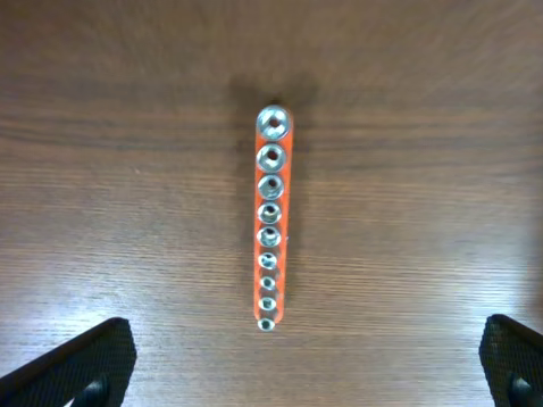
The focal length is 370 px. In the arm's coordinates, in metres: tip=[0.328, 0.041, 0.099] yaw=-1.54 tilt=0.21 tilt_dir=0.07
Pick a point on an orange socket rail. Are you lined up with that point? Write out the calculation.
Orange socket rail: at (275, 121)
Spot straight below the gripper: (310, 216)
Gap right in the picture: about -0.017 m
Gap up in the picture: about 0.052 m
Picture right, in the arm's axes = (cos(yaw), sin(yaw)) = (cos(-1.54), sin(-1.54)) = (0.031, -1.000)
Picture up, in the arm's axes = (-sin(yaw), cos(yaw)) = (1.000, 0.031)
Move = gap right * picture right + gap up * picture up = -0.017 * (0.031, -1.000) + 0.052 * (1.000, 0.031) = (0.051, 0.019) m
Target = tip + move = (0.328, 0.041) + (0.051, 0.019) = (0.379, 0.060) m
Length of the move = sqrt(0.051^2 + 0.019^2) = 0.054 m
Lined up (within 0.02 m)? 0.054 >= 0.02, so no
